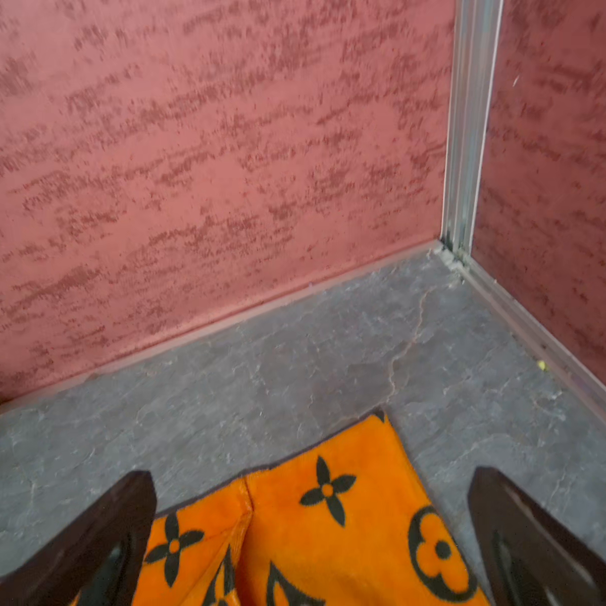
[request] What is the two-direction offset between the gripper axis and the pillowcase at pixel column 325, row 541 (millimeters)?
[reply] Right 15 mm, down 219 mm.
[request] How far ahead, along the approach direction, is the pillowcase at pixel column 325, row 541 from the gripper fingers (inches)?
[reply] ~4.5 in.
